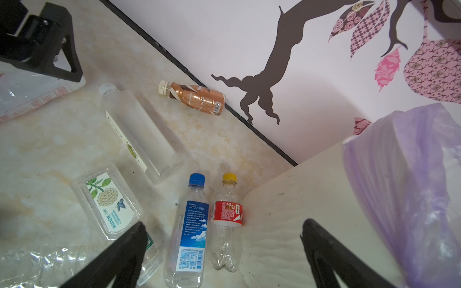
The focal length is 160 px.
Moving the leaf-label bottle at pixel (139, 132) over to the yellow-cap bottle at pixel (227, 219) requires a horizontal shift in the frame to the right.
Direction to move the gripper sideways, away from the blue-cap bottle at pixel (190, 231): right.
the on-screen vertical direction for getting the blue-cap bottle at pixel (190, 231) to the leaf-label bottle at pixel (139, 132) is up
